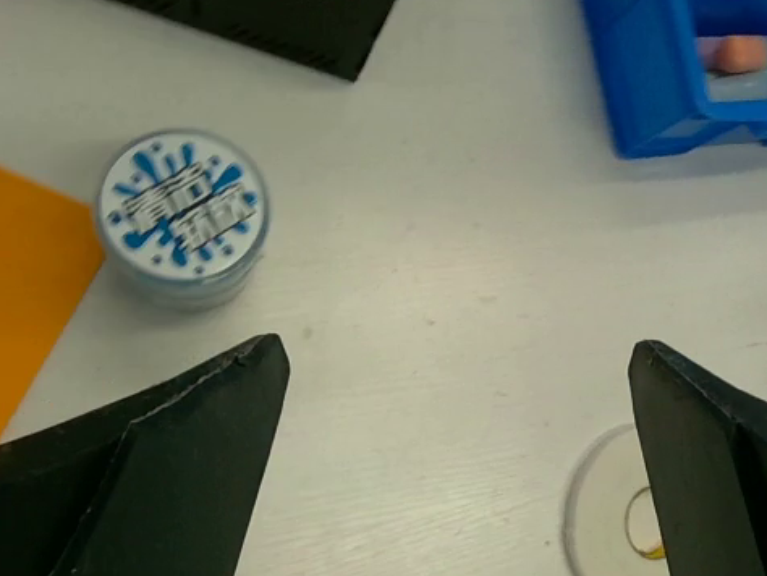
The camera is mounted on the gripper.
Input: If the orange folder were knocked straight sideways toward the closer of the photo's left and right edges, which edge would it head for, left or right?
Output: left
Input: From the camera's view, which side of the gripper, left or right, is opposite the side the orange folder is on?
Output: right
